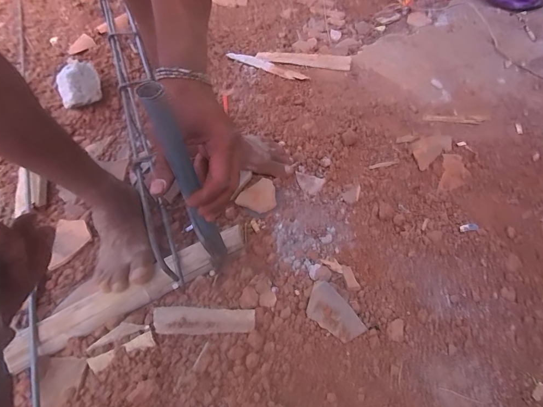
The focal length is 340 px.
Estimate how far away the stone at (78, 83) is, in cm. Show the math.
Endpoints: (77, 59), (77, 108)
True size ≈ 11.7 cm
Apparent size = 108 − 59 = 49 px
Distance = focal length × true size ÷ apparent size = 340 × 11.7 ÷ 49 = 81.2 cm
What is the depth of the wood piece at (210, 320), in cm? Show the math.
Endpoints: (152, 320), (255, 320)
True size ≈ 14.7 cm
Apparent size = 255 − 152 = 103 px
Distance = focal length × true size ÷ apparent size = 340 × 14.7 ÷ 103 = 48.5 cm
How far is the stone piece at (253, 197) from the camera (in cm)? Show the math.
Endpoints: (234, 200), (276, 200)
True size ≈ 7.8 cm
Apparent size = 276 − 234 = 42 px
Distance = focal length × true size ÷ apparent size = 340 × 7.8 ÷ 42 = 63.1 cm
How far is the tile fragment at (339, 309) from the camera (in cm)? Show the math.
Endpoints: (314, 283), (360, 334)
True size ≈ 9.8 cm
Apparent size = √((360 − 314)² + (334 − 283)²) = 69 px
Distance = focal length × true size ÷ apparent size = 340 × 9.8 ÷ 69 = 48.3 cm
